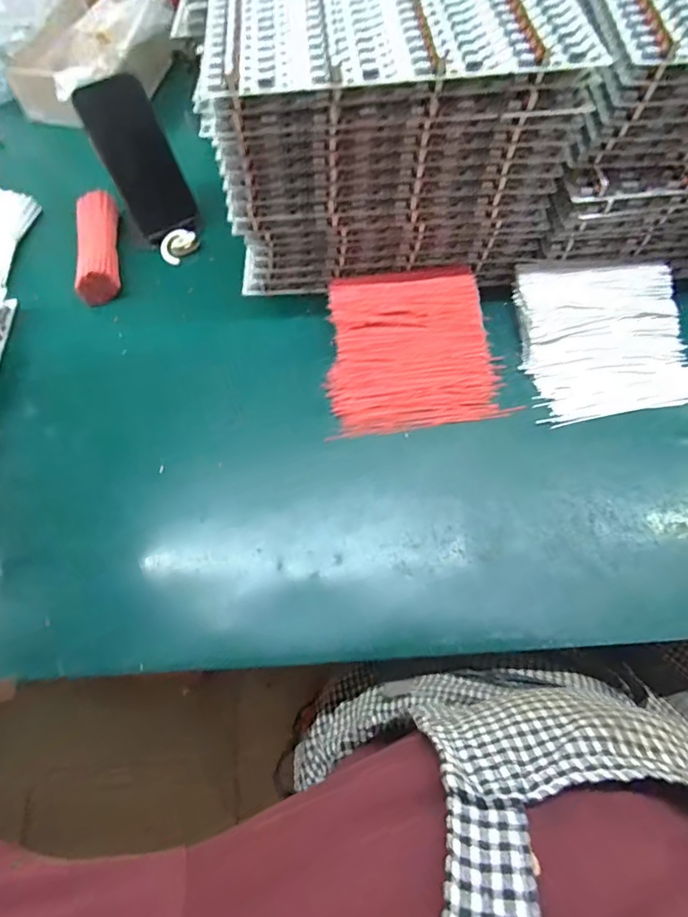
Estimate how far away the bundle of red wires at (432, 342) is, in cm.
47.8
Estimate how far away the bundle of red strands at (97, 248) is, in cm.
55.9
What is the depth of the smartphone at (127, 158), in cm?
53.7
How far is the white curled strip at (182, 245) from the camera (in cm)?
57.1
